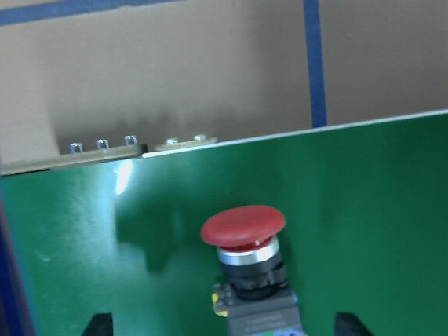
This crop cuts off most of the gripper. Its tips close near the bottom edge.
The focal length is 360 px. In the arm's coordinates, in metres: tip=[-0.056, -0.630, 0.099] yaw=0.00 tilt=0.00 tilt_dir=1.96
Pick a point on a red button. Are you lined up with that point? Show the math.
Red button: pixel (241, 225)
Spot straight below the gripper: (223, 294)
Error right in the picture ≈ 0.009 m
Error up in the picture ≈ 0.038 m
Picture right, in the arm's axes = (cos(yaw), sin(yaw)) = (cos(0.00), sin(0.00)) = (1.000, 0.000)
Picture up, in the arm's axes = (-sin(yaw), cos(yaw)) = (0.000, 1.000)
Move = error right · picture right + error up · picture up = 0.009 · (1.000, 0.000) + 0.038 · (0.000, 1.000) = (0.009, 0.038) m
Goal = tip + move = (-0.056, -0.630) + (0.009, 0.038) = (-0.047, -0.592) m
Distance to move = √(0.009² + 0.038²) = 0.039 m
Lined up (within 0.02 m)? 0.039 ≥ 0.02, so no
